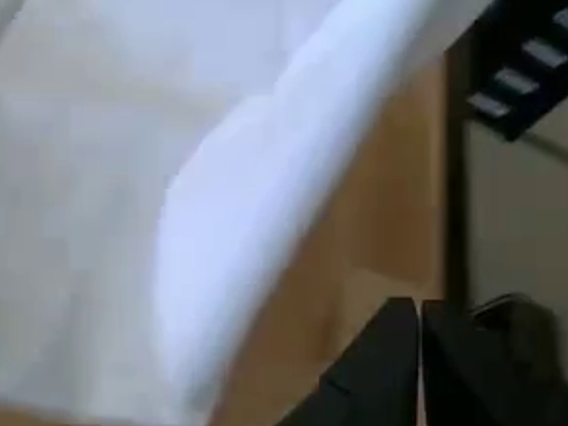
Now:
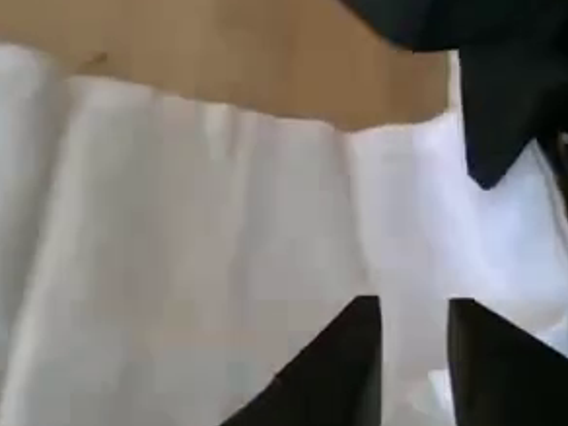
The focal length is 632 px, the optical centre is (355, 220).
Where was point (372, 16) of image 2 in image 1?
moved
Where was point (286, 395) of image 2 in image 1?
on the gripper
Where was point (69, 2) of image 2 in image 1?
out of view
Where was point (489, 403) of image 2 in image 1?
on the gripper
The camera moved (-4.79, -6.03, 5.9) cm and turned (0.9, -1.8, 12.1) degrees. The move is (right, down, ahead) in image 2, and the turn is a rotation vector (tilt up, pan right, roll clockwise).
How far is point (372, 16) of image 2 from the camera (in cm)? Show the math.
In image 1: it moved, so can't triangulate
Depth ≈ 12.0 cm
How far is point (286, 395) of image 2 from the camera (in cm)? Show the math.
In image 1: it moves with the camera, so can't triangulate
Depth ≈ 6.9 cm
